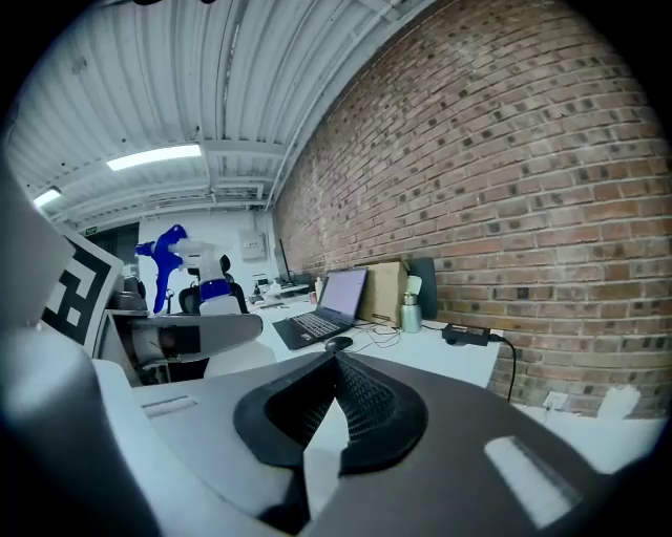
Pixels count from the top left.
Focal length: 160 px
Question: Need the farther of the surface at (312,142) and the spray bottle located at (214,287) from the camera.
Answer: surface at (312,142)

